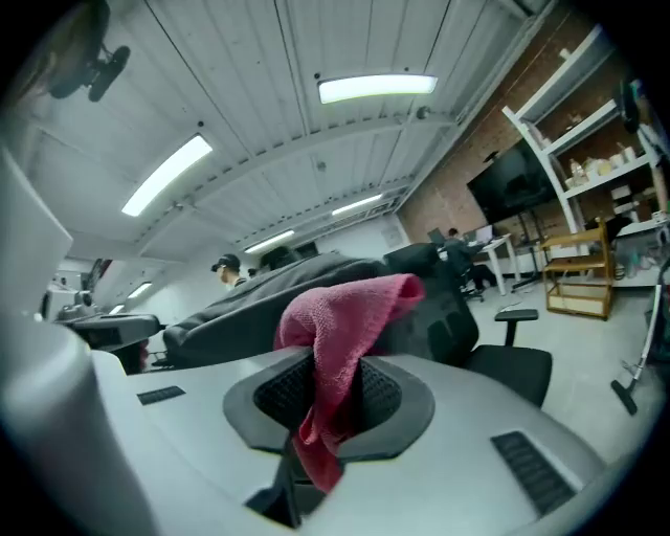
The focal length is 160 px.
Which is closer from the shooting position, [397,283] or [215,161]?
[397,283]

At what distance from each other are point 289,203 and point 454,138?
133.50 inches

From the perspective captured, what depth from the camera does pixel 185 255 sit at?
304.0 centimetres

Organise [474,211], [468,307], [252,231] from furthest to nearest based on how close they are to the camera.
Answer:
[252,231]
[474,211]
[468,307]

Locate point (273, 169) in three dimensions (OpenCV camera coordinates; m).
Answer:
(-0.839, -1.430, 2.062)

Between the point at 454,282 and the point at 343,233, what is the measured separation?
4206 millimetres

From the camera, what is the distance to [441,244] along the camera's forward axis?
3037mm

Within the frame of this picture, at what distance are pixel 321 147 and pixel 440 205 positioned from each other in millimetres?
2975

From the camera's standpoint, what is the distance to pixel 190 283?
3025 millimetres

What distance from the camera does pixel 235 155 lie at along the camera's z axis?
5.022 feet

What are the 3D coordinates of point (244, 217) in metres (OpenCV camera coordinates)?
(-1.741, -0.985, 2.911)

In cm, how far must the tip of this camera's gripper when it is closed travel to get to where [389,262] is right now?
76.7

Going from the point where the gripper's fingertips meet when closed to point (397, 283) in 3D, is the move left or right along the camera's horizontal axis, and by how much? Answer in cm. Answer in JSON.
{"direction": "right", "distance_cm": 4.3}

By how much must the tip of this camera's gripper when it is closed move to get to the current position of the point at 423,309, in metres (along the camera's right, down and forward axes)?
(0.486, 0.172, 0.633)

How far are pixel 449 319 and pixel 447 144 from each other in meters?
3.236

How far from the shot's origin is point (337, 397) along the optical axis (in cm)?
7.6

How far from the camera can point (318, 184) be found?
2898 mm

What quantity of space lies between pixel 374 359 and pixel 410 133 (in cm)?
339.0

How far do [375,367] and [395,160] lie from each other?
381.6cm

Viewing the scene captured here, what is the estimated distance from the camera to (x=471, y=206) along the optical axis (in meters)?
2.300

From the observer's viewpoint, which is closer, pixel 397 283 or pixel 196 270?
pixel 397 283

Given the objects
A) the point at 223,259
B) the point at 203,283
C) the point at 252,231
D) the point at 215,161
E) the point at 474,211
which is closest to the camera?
the point at 223,259

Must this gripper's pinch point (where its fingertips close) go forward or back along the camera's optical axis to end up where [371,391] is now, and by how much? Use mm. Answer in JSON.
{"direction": "back", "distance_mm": 28}

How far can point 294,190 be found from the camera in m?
2.770

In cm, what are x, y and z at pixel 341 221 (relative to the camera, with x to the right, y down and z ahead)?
(32.2, -130.5, 454.5)

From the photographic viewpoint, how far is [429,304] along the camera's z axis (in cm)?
74.8
